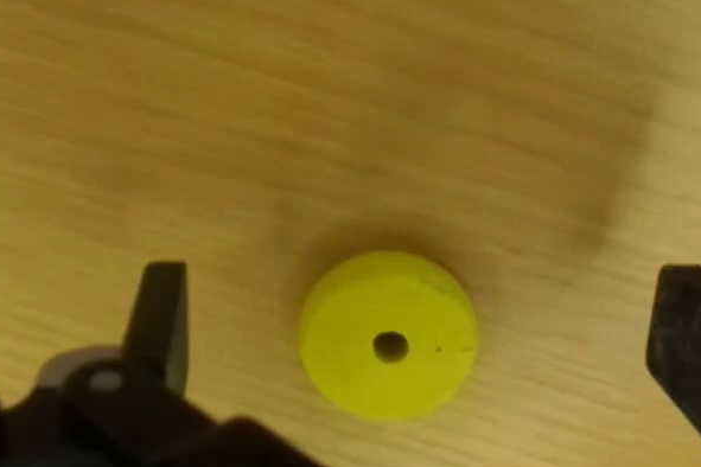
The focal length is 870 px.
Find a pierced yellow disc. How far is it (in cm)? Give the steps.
Pixel: (389, 321)
Edge pixels: (299, 336), (476, 336)
Size in the image = 476 - 299 = 177 px
Actual size ≈ 3.6 cm
Distance from the camera = focal length · actual size / size in the image = 870 · 3.6 / 177 = 17.7 cm
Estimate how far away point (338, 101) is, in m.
0.171
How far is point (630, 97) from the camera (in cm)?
16.6
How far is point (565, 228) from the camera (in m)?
0.178
